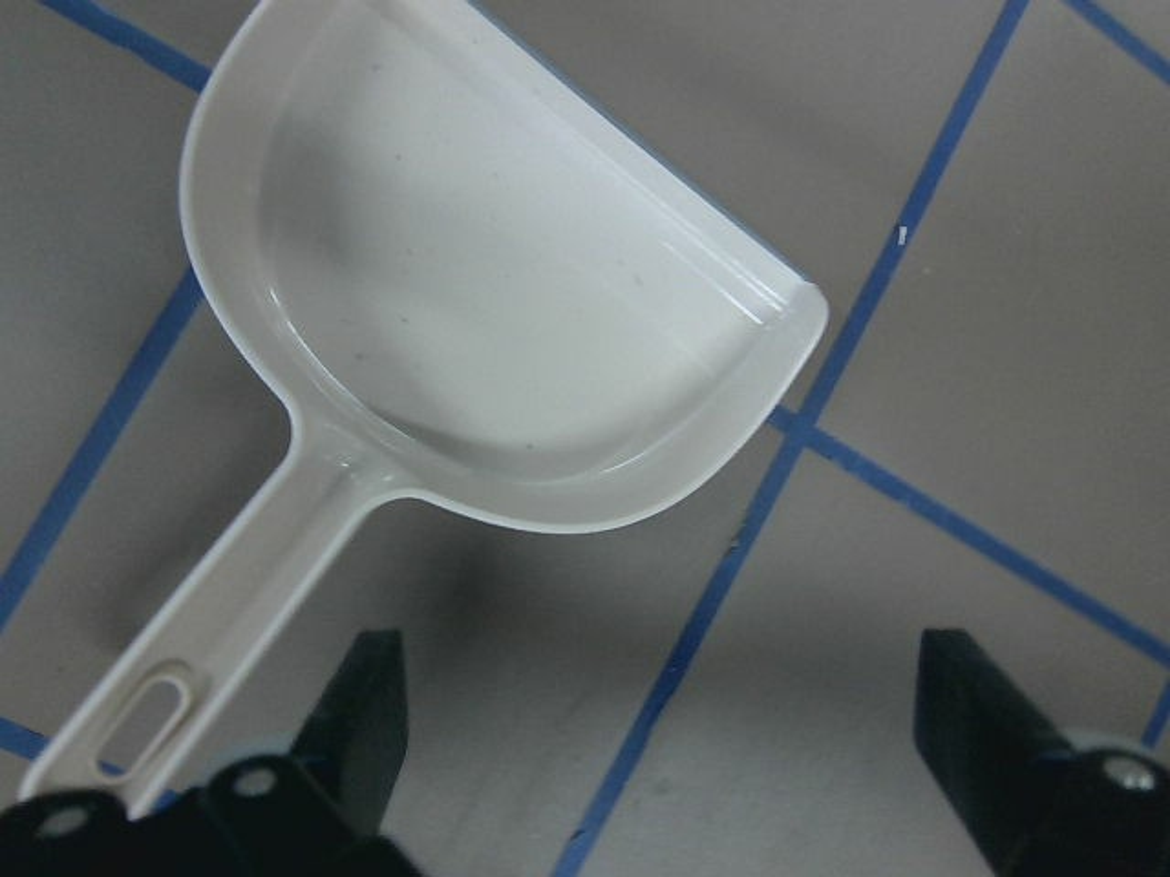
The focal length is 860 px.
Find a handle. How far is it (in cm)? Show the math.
Location: (205, 640)
Endpoints: (168, 602), (249, 667)
Span in pixels = √((249 - 168)² + (667 - 602)²) = 104 px
True span ≈ 3.4 cm
Depth = focal length × true span / span in pixels = 860 × 3.4 / 104 = 28.1 cm
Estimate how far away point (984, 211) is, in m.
0.386
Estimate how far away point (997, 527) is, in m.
0.390
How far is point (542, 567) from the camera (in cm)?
34.0
